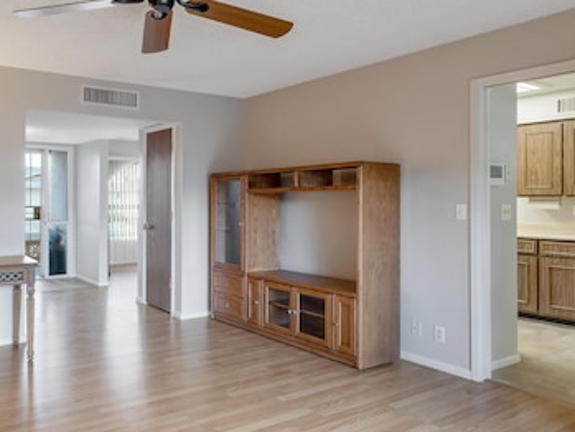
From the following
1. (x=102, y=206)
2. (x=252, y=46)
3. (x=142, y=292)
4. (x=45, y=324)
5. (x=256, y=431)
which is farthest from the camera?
(x=102, y=206)

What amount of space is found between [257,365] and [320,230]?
5.04 ft

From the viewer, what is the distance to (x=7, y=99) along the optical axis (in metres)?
4.30

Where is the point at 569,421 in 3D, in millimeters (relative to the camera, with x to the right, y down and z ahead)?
(1623, 1200, 3296)

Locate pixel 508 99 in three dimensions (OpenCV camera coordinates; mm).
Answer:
(1671, -894, 4267)

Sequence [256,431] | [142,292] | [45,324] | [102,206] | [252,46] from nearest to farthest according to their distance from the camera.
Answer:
[256,431] < [252,46] < [45,324] < [142,292] < [102,206]

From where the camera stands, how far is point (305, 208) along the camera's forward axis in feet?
17.2

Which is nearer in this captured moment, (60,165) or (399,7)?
(399,7)

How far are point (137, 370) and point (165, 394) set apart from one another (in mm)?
555

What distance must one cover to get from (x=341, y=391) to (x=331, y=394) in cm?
10

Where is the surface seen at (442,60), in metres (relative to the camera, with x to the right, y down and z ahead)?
(1.14, -1.17, 4.09)

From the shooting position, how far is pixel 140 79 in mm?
4934

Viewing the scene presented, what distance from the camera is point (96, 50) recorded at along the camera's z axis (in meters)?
3.89

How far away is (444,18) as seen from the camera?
138 inches

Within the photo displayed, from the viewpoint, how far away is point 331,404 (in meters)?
3.35

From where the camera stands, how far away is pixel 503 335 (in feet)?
14.1

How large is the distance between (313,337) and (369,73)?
2296mm

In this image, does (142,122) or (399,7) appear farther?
(142,122)

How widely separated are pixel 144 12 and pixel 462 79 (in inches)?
90.9

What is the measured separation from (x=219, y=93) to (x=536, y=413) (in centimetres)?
411

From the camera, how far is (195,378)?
3704 mm

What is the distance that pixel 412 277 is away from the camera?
14.2 ft

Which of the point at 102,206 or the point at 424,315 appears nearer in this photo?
the point at 424,315
